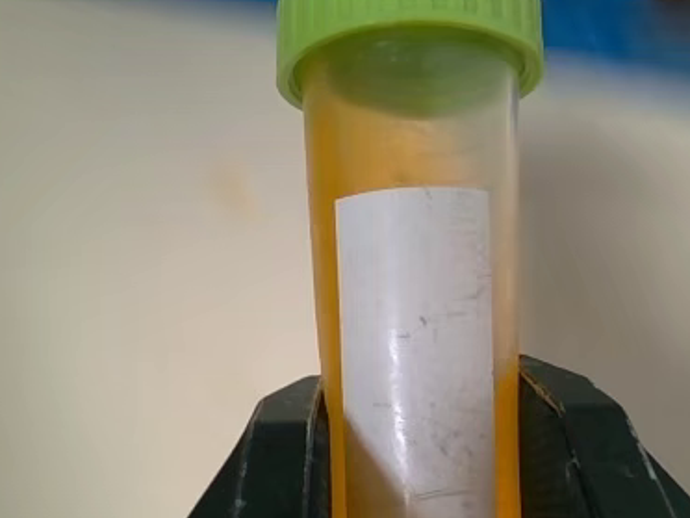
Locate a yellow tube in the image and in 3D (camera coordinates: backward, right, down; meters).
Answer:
[418,440], at (-0.080, 0.008, 0.020)

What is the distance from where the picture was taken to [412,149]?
0.08 metres

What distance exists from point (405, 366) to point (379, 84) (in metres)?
0.03

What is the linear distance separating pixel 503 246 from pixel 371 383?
0.02 metres

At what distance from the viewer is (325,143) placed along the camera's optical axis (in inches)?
3.52

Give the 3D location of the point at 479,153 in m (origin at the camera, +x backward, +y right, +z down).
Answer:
(-0.086, 0.016, -0.012)

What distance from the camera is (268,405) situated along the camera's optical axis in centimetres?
8.5

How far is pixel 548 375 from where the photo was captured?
8.8cm

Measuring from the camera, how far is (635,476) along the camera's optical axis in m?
0.07

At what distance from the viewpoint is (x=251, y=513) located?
0.07 meters

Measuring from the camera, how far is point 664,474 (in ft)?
0.22

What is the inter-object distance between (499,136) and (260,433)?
0.04 meters

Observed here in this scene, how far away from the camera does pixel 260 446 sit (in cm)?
7.6

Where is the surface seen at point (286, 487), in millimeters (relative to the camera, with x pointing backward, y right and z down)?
(-69, -6, 22)

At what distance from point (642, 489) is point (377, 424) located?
0.094 ft
